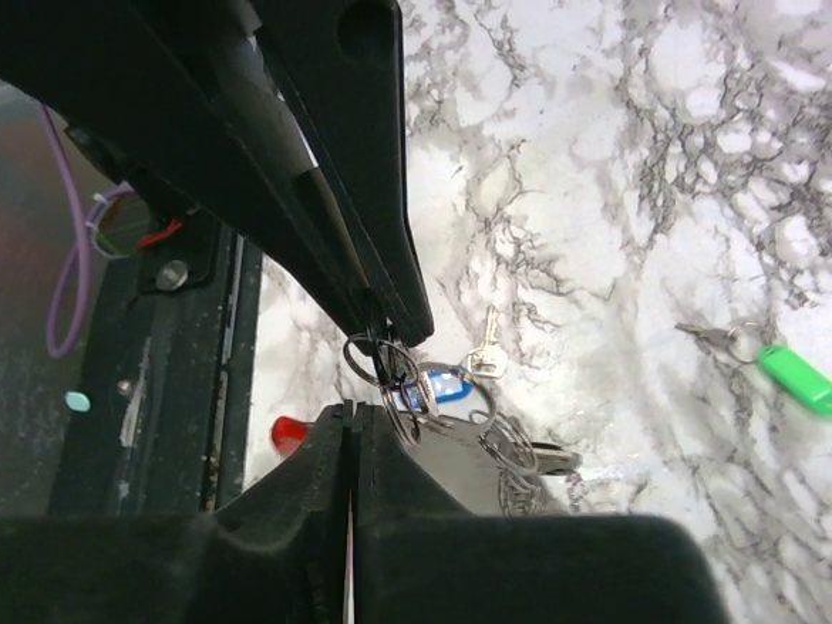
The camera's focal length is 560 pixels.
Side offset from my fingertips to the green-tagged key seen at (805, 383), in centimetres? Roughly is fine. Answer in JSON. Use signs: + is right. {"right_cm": 24}
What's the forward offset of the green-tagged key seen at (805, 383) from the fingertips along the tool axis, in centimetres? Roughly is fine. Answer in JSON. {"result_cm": 9}
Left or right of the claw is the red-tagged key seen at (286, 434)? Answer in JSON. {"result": "left"}
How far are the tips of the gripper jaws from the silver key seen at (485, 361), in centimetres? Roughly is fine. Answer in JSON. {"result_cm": 23}
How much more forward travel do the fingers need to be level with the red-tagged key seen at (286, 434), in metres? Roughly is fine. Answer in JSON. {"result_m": 0.11}
